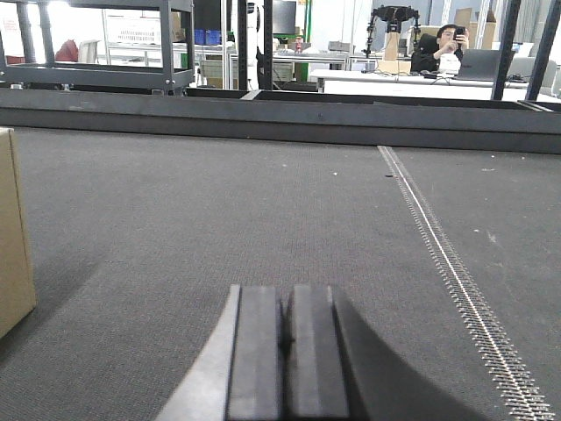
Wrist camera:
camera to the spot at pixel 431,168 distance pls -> 77.6 cm
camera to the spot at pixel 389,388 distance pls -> 7.3 cm
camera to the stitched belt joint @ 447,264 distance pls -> 45.3 cm
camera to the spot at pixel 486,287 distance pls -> 41.3 cm
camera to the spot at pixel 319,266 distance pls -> 44.2 cm
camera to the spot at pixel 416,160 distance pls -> 82.3 cm
